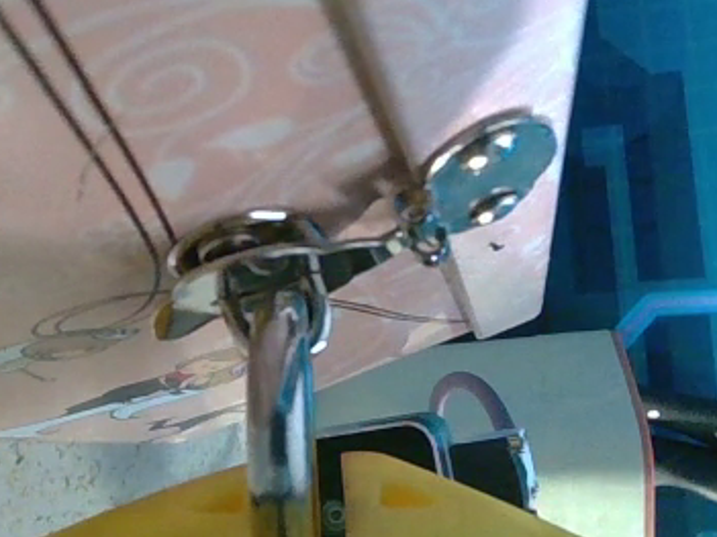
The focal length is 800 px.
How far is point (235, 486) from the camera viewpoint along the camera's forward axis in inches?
3.17

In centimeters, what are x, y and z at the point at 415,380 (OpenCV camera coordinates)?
(3.6, 7.2, 52.6)

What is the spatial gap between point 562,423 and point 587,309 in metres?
0.23

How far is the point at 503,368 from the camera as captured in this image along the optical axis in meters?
0.52

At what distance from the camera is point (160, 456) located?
0.30m

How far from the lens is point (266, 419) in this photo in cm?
6.5

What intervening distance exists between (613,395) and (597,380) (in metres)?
0.01

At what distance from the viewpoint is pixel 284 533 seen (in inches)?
2.56

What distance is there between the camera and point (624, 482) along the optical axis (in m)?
0.47

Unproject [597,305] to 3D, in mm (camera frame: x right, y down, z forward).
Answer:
(200, 30, 691)

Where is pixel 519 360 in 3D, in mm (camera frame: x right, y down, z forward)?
(103, 58, 528)

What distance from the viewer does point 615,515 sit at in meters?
0.47

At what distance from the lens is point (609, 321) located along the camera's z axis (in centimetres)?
69.0

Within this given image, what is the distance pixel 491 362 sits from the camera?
530mm
